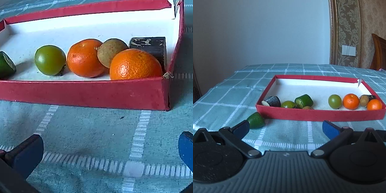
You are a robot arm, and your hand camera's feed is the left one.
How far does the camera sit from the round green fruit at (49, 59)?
approx. 25.1 cm

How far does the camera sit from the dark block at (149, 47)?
approx. 20.9 cm

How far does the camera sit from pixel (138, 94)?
approx. 18.3 cm

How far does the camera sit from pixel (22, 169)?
approx. 10.2 cm

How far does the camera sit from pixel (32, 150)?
approx. 11.5 cm

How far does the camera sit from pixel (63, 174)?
approx. 16.1 cm

